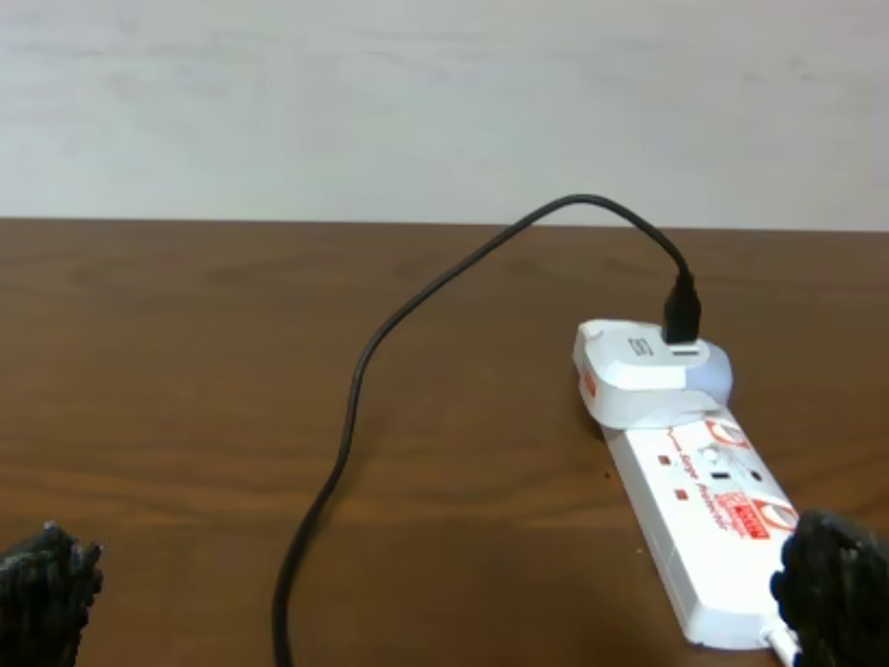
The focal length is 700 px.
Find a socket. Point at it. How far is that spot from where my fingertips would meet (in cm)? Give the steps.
Where the fingertips would meet: at (412, 591), depth ≈ 9.5 cm
Socket: at (713, 512), depth ≈ 29.5 cm
Ahead = object depth − fingertip depth = 29.5 − 9.5 = 20.0 cm
Right of the fingertips ≈ 12.7 cm
Down from the fingertips ≈ 4.1 cm
Distance = √(ahead² + right² + down²) = √(20.0² + 12.7² + 4.1²) = 24.0 cm
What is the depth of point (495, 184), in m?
0.608
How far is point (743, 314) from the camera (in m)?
0.498
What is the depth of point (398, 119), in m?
0.576
